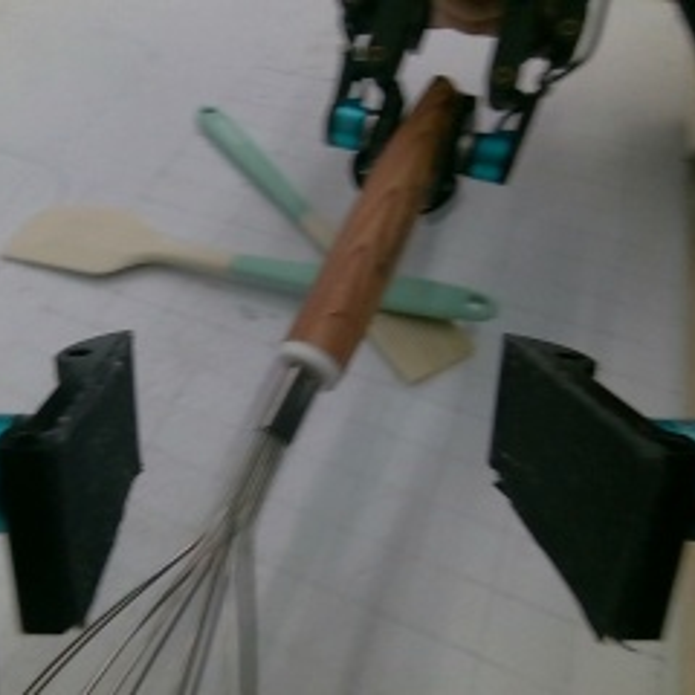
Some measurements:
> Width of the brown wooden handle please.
about 0.6 in
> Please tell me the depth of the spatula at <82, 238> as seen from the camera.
about 11.0 in
